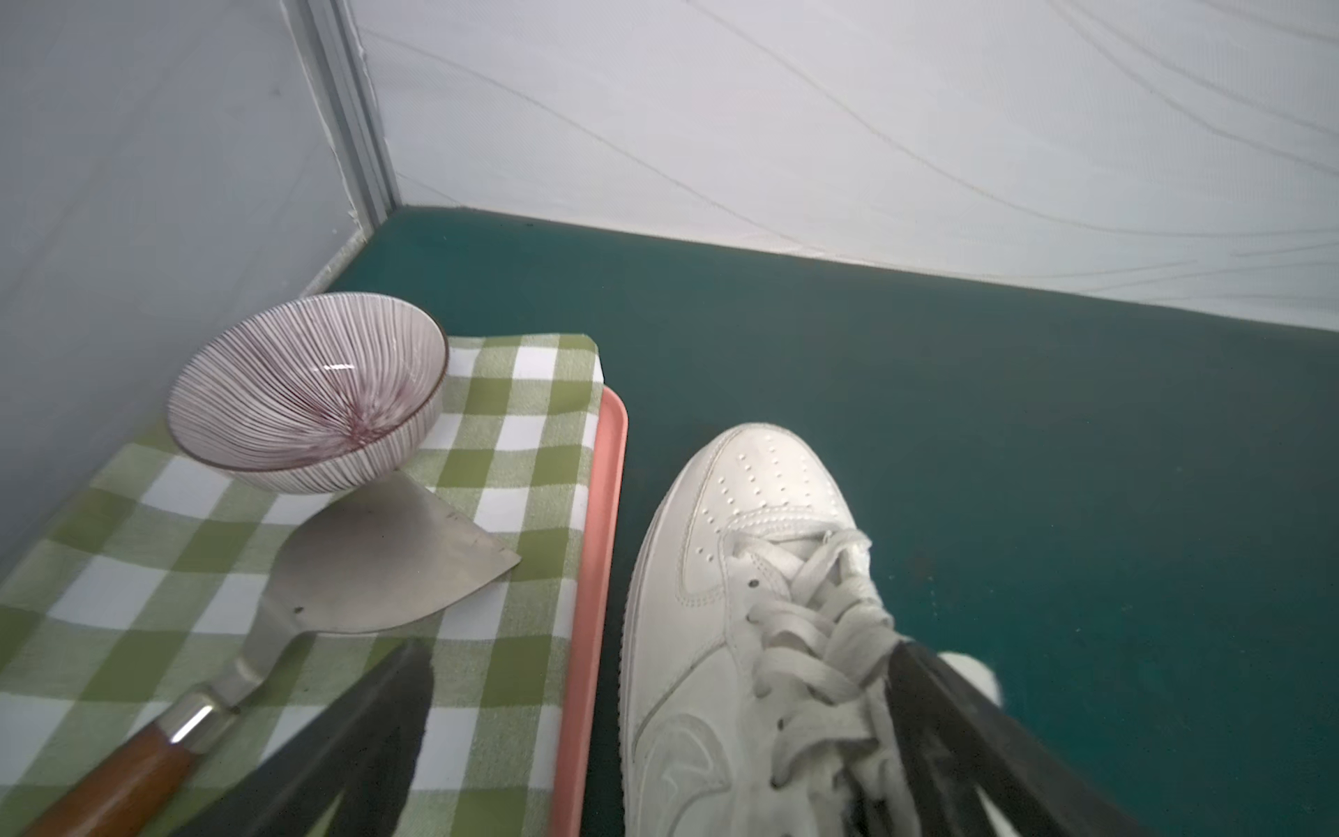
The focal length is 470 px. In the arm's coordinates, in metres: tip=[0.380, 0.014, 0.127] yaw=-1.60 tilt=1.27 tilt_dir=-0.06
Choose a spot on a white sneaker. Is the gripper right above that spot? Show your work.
White sneaker: at (754, 507)
Going straight down, the gripper lands at: (647, 749)
Offset right in the picture ≈ 0.042 m
Offset up in the picture ≈ 0.077 m
Picture right, in the arm's axes = (cos(yaw), sin(yaw)) = (cos(-1.60), sin(-1.60)) = (-0.029, -1.000)
Picture up, in the arm's axes = (-sin(yaw), cos(yaw)) = (1.000, -0.029)
Move = offset right × picture right + offset up × picture up = 0.042 × (-0.029, -1.000) + 0.077 × (1.000, -0.029) = (0.076, -0.044) m
Target = tip + move = (0.380, 0.014) + (0.076, -0.044) = (0.456, -0.030) m
Distance to move = √(0.076² + (-0.044)²) = 0.088 m
Lined up (within 0.02 m)? 0.088 ≥ 0.02, so no
